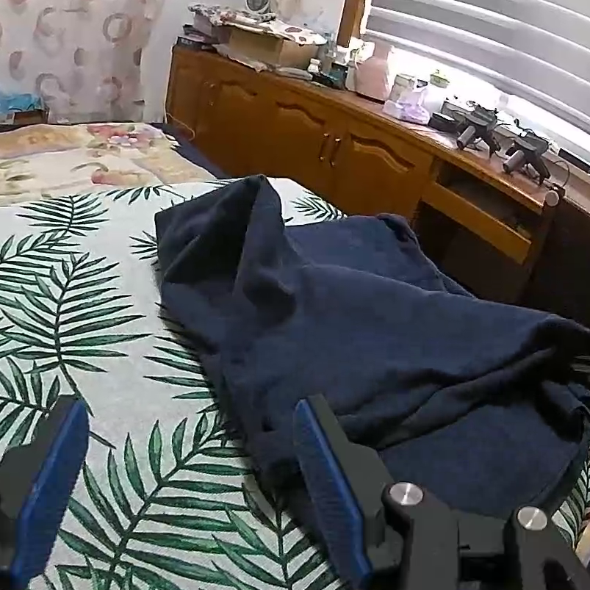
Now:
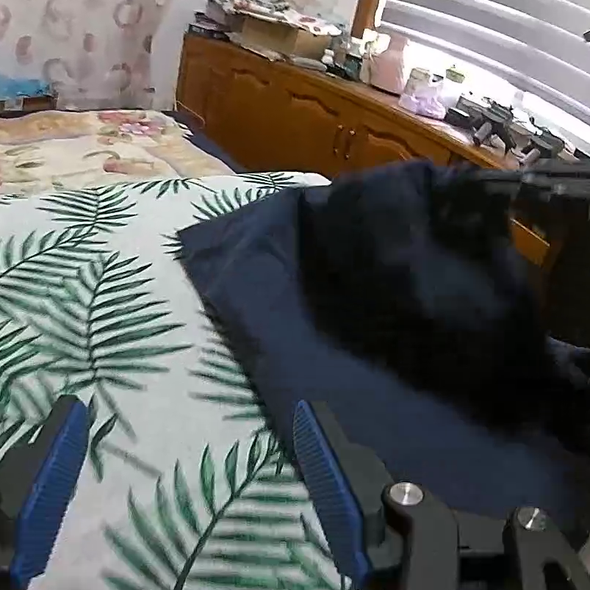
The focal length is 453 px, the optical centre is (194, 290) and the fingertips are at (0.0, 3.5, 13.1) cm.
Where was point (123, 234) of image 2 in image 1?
[94, 237]
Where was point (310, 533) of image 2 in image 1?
[250, 501]
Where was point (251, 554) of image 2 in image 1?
[192, 518]
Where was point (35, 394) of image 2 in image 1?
[6, 375]
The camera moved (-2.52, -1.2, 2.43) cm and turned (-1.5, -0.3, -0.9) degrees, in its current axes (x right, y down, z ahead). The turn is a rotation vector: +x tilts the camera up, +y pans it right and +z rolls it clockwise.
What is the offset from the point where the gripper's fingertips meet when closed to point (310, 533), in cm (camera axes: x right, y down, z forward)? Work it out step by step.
In image 1: (250, 501)
Lens distortion: too large to triangulate
Depth ~ 17.5 cm
Right of the camera ~ 5.1 cm
Down from the camera ~ 10.8 cm
From the fingertips = (right, down, depth) - fingertips = (5.1, 10.8, 17.5) - (0.0, 3.5, 13.1) = (5.1, 7.3, 4.4) cm
Between the fingers? no
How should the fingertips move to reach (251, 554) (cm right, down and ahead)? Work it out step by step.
In image 1: (192, 518)
Lens distortion: too large to triangulate
Depth ~ 16.4 cm
Right of the camera ~ 2.4 cm
Down from the camera ~ 11.0 cm
From the fingertips = (right, down, depth) - fingertips = (2.4, 11.0, 16.4) - (0.0, 3.5, 13.1) = (2.4, 7.5, 3.3) cm
Between the fingers? no
